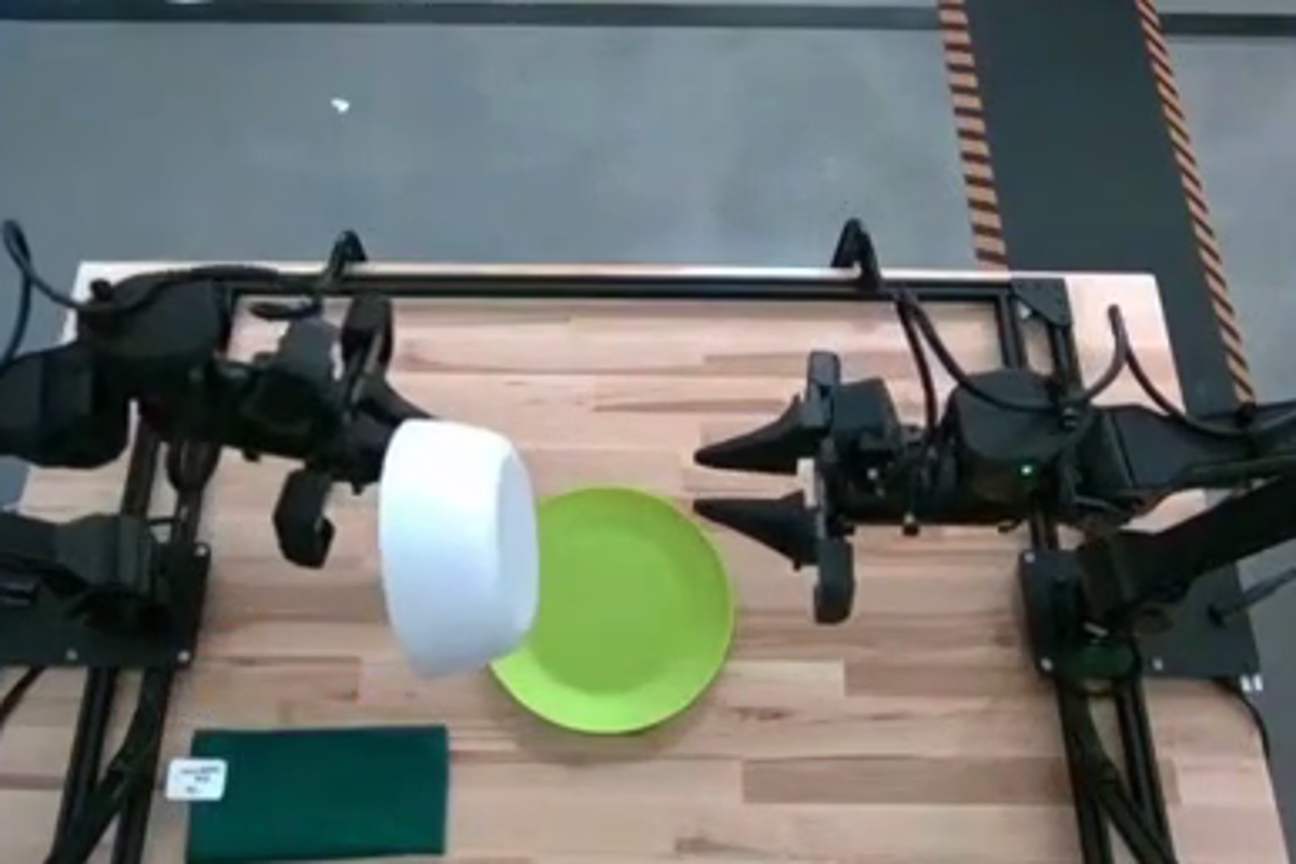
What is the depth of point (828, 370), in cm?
70.8
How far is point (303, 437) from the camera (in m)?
0.668
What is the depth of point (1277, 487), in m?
0.794
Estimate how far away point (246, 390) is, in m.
0.674
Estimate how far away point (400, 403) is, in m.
0.699
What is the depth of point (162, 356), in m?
0.606
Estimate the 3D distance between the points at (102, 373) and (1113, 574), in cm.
79.5
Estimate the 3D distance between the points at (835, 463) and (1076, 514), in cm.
15.1
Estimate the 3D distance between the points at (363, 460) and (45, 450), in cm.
19.9
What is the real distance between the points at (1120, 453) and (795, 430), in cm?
19.7
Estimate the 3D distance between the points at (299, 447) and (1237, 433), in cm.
58.8
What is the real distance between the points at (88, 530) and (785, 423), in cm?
59.4
